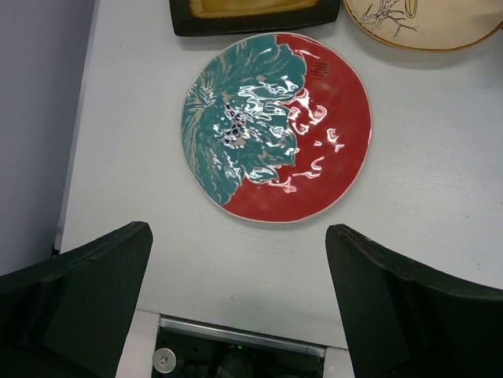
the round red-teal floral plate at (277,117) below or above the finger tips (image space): Above.
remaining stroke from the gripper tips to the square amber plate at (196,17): 12.0in.
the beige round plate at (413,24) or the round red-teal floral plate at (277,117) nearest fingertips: The round red-teal floral plate.
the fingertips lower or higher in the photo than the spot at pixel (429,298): Higher.
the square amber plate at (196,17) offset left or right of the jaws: Left by 2.2in.
